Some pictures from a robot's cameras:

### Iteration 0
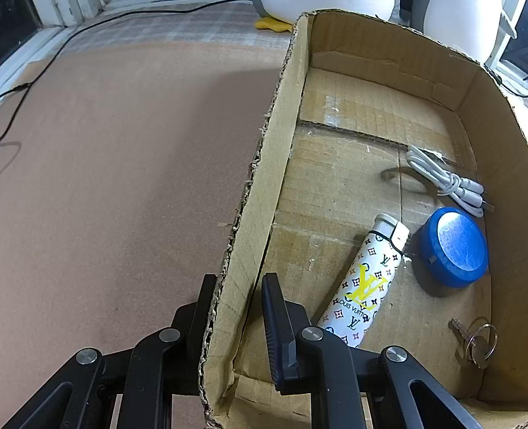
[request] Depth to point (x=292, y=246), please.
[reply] 5.6 inches.

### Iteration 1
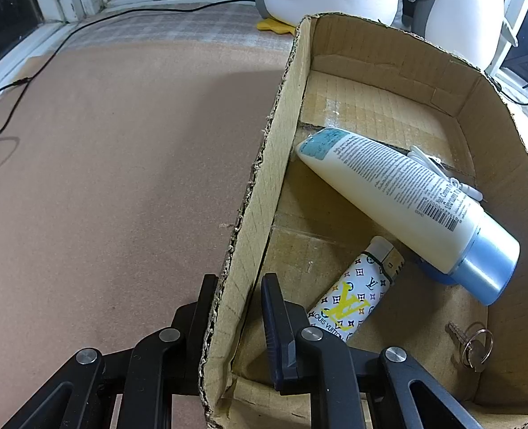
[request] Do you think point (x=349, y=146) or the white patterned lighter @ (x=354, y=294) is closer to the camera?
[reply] The white patterned lighter @ (x=354, y=294).
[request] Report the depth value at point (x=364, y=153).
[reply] 5.5 inches.
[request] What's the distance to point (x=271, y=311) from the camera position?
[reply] 3.7 inches.

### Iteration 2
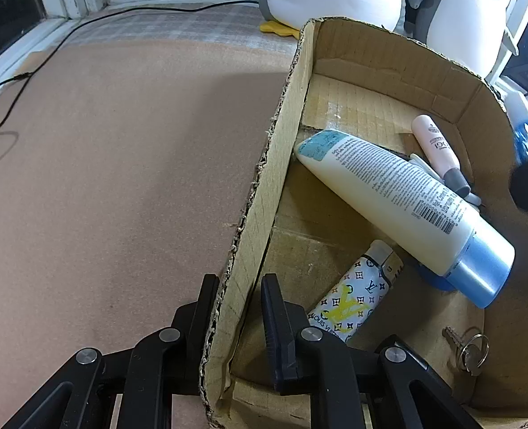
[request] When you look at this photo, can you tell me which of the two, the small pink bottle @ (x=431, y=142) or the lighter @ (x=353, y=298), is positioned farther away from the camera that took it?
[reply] The small pink bottle.
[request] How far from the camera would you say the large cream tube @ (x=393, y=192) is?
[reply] 4.9 inches.

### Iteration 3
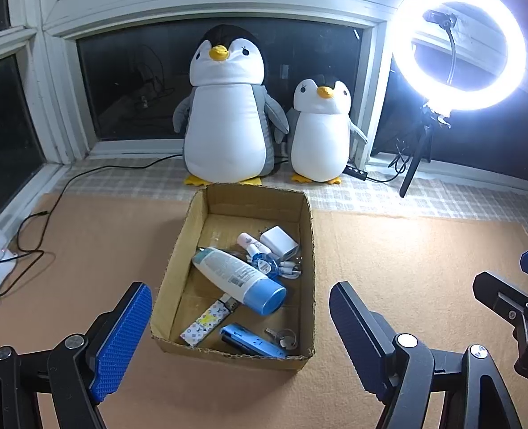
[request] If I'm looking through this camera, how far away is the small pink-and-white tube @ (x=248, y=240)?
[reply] 15.2 inches.
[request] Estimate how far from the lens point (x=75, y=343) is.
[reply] 2.5 inches.
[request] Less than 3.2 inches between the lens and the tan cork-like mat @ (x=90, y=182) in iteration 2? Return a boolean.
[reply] False
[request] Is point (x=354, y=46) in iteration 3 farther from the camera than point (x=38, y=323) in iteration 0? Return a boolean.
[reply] True
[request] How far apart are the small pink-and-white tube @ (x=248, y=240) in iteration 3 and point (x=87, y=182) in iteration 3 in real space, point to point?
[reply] 16.3 inches.
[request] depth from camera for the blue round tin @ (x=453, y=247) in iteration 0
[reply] 5.0 inches.
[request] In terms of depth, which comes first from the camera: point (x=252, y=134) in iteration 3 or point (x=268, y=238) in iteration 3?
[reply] Point (x=268, y=238) in iteration 3.
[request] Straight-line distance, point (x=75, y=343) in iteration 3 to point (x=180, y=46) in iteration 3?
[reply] 22.7 inches.
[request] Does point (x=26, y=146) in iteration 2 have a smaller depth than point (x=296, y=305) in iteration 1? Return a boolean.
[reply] False
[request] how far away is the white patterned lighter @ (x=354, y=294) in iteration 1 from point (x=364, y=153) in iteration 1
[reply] 2.9 inches.
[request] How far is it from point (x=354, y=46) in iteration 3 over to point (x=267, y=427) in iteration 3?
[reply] 25.3 inches.
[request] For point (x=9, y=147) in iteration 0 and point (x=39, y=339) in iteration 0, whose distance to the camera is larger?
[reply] Point (x=9, y=147) in iteration 0.
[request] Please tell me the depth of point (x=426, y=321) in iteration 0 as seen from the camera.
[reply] 4.8 inches.
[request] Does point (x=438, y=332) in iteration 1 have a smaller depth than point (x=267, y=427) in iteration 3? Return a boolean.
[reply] True
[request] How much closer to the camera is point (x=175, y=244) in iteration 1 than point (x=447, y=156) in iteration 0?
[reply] 1.3 inches.
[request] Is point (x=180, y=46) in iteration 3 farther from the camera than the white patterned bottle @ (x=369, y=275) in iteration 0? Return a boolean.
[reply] True
